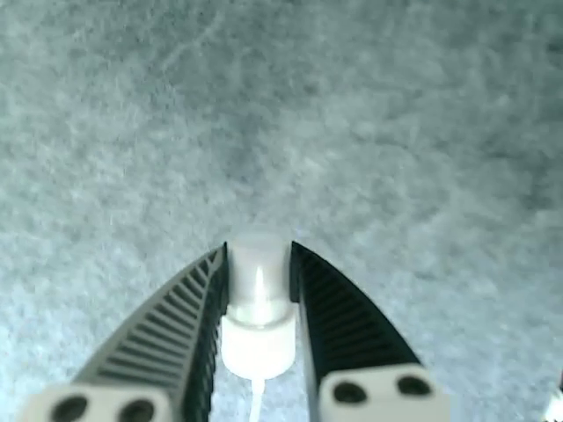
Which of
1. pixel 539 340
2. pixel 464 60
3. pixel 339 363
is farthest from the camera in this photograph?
pixel 539 340

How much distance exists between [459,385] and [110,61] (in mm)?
237

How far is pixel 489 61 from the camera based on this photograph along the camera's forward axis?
15.3cm

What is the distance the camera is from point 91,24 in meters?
0.15

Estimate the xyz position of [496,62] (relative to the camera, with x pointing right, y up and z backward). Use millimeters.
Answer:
(83, 58, -153)

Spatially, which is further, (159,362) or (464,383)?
(464,383)

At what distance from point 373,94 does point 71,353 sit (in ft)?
0.68

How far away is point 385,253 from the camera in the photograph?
7.38 inches

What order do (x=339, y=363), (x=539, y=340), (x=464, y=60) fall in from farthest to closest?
1. (x=539, y=340)
2. (x=464, y=60)
3. (x=339, y=363)

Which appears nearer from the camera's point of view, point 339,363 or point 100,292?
point 339,363

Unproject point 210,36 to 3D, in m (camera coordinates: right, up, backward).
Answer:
(-0.026, 0.066, -0.149)

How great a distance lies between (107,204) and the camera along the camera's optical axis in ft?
0.59

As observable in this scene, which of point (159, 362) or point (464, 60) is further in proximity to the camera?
point (464, 60)

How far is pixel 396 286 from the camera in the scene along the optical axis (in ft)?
0.64

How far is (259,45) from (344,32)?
32 millimetres

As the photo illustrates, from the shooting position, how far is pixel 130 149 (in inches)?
6.61

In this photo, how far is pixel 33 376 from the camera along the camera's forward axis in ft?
0.76

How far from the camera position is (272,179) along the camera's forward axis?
172mm

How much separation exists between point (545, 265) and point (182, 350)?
7.08 inches

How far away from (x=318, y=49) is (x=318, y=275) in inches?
3.42

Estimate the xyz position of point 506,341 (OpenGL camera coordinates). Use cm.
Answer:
(11.8, -6.7, -20.9)

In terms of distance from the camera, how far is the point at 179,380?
0.08 m

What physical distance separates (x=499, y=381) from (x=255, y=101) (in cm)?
20.1
